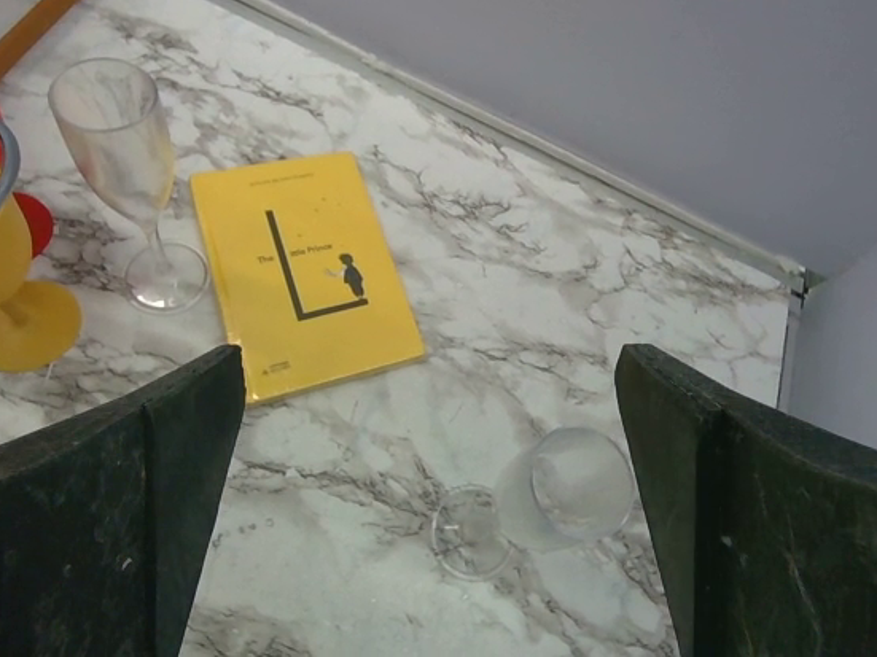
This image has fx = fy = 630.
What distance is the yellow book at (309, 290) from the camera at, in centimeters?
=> About 52.2 centimeters from the camera.
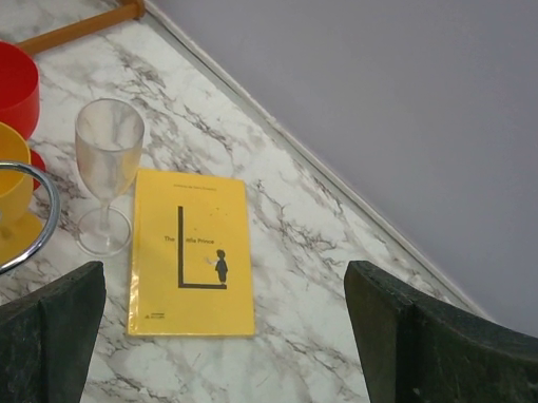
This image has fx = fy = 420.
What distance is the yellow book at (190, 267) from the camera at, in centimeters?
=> About 50.8 centimeters from the camera.
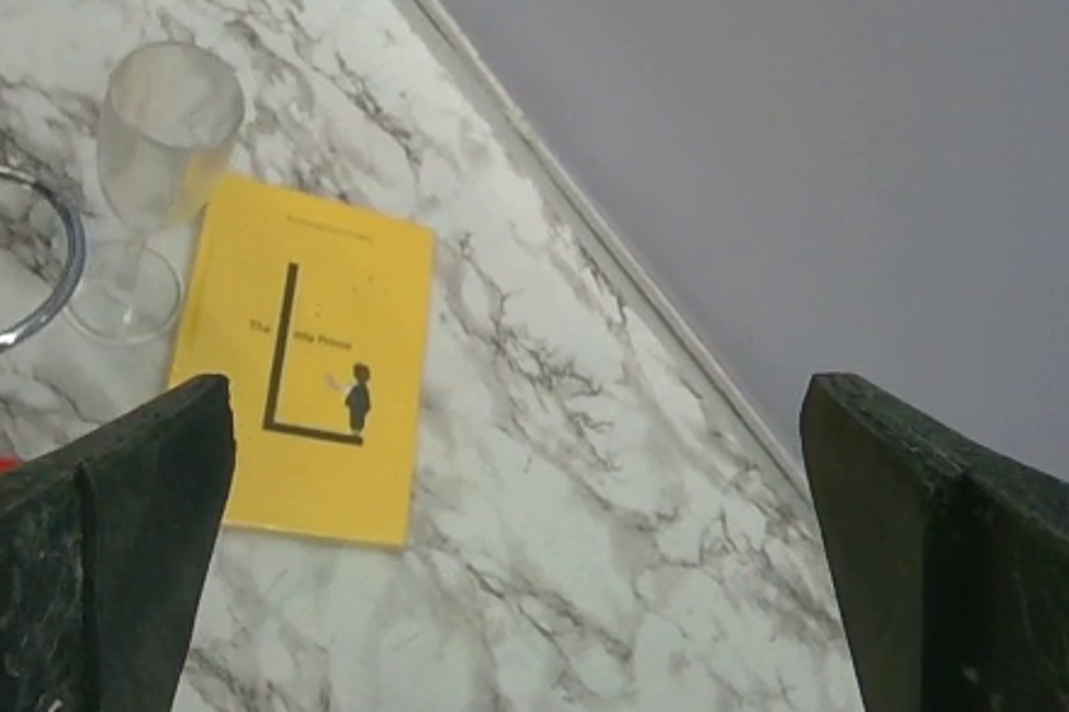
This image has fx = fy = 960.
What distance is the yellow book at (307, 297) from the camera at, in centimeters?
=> About 59.6 centimeters from the camera.
